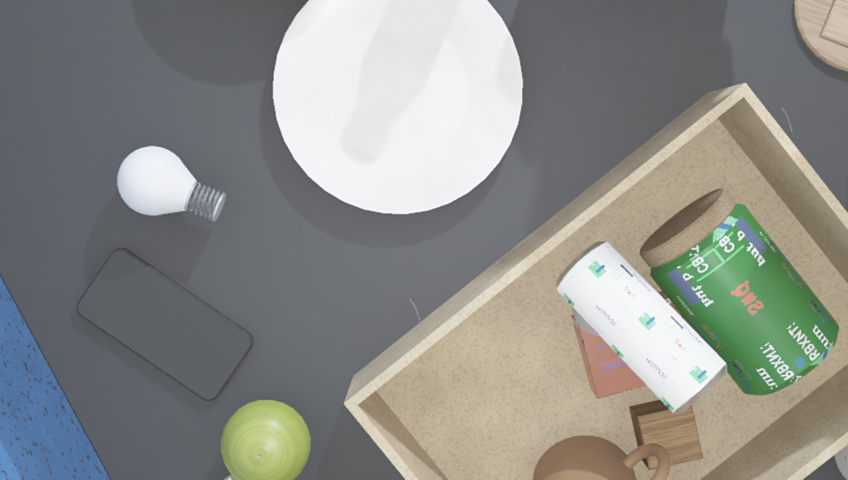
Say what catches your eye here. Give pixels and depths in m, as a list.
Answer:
- block (666, 432): 0.977 m
- can (640, 326): 0.875 m

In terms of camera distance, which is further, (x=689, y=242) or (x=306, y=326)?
(x=306, y=326)

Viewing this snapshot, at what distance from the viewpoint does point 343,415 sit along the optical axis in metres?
1.026

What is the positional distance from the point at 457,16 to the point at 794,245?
0.340 meters

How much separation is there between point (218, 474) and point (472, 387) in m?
0.229

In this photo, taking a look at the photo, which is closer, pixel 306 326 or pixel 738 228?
pixel 738 228

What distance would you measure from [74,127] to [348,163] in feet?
0.761

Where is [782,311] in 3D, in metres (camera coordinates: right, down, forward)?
(0.266, 0.053, 0.896)

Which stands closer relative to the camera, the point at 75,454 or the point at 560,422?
the point at 560,422

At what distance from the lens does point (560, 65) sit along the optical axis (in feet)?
3.304

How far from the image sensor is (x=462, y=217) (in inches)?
39.96

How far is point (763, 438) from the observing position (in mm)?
1006

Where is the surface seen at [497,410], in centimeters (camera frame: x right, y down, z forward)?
(6.2, 14.4, 102.2)

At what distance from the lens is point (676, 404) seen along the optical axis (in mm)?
872

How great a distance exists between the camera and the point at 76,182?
3.327ft

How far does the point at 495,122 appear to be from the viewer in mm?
996

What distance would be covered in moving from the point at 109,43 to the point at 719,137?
51.4 cm

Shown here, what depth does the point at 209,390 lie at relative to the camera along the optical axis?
101.6 cm
